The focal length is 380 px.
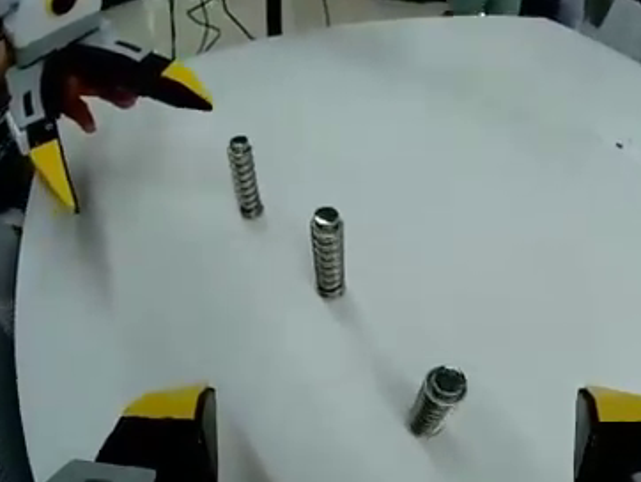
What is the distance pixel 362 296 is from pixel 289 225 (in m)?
0.074

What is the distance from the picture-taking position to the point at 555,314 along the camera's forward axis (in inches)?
7.42

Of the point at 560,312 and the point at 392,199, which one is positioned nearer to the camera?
the point at 560,312

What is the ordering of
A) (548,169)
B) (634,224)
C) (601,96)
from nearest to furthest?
(634,224), (548,169), (601,96)

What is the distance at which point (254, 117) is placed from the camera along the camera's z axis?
360mm

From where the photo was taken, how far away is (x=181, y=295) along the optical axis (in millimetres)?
215

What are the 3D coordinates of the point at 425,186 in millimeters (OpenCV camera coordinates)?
(79, -41, 274)

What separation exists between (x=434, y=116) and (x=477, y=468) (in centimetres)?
32.2

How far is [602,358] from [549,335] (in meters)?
0.038

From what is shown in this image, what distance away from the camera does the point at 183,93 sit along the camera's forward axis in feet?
0.750

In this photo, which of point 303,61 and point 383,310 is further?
point 303,61

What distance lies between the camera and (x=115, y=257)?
0.780 feet

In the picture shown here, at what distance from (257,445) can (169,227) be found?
164 mm

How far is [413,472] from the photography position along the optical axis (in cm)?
14.0

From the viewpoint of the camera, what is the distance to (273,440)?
0.155 meters

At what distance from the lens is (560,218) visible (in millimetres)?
245

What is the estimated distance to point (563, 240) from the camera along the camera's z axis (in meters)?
0.229

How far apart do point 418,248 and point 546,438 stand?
0.138m

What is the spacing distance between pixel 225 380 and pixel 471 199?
8.24 inches

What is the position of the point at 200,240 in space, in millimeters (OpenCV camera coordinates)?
(-81, 0, 245)

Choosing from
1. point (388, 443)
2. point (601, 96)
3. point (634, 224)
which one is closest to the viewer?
point (388, 443)

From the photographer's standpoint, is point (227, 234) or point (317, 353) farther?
point (227, 234)

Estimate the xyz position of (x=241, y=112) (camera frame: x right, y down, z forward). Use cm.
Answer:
(-8.5, -13.1, 36.8)
